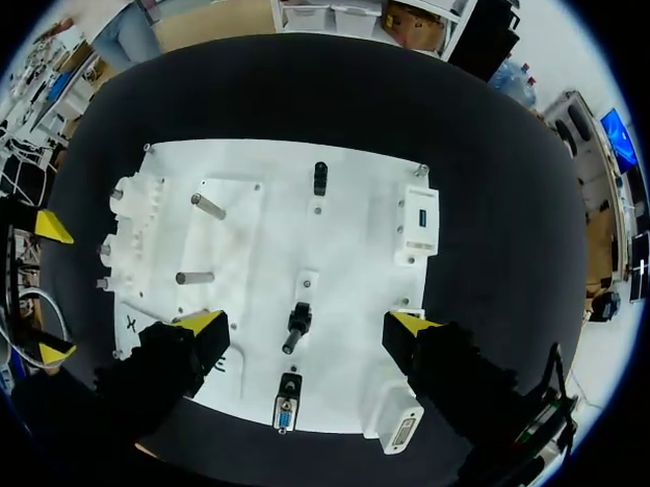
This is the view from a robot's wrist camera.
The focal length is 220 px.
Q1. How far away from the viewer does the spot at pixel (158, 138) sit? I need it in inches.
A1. about 7.1 in

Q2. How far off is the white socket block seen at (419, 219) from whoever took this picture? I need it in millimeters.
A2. about 146 mm

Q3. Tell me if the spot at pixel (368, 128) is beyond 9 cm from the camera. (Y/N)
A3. Y

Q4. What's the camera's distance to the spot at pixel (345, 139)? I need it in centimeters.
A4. about 18.1 cm

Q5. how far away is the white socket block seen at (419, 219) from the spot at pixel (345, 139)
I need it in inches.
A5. about 3.8 in

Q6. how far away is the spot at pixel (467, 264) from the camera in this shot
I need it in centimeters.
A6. about 17.0 cm

